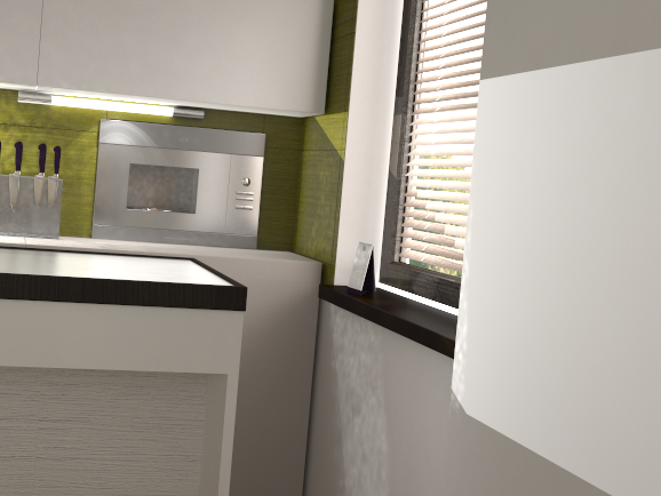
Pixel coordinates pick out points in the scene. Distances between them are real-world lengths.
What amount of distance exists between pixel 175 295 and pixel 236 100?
1.64 m

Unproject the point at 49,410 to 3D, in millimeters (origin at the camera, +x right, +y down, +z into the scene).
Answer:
(-653, 380, 2323)

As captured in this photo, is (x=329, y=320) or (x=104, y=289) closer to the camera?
(x=104, y=289)

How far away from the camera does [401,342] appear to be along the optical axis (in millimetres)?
3007

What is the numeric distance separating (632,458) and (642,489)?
0.05m

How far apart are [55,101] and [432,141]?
1450 mm

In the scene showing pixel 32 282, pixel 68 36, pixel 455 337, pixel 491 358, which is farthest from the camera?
pixel 68 36

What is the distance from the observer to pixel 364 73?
3594 mm

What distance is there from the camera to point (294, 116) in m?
4.03

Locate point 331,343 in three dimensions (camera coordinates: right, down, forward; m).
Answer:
(0.00, 0.34, 3.62)

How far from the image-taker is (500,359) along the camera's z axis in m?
2.20

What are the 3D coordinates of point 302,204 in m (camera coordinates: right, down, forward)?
(-0.11, -0.18, 4.05)

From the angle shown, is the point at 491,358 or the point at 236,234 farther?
the point at 236,234

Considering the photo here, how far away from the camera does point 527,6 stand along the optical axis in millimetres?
2174

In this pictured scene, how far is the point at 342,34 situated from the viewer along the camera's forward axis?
370 cm

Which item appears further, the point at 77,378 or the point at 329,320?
the point at 329,320

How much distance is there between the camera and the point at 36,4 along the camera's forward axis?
11.3ft

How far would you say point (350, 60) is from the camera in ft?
11.8

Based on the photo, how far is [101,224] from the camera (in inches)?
153

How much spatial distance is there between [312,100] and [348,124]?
0.25 m

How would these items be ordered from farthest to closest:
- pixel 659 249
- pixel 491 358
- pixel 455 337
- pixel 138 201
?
pixel 138 201 > pixel 455 337 > pixel 491 358 > pixel 659 249

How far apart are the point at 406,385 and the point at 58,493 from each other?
3.49ft

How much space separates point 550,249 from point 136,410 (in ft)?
3.39
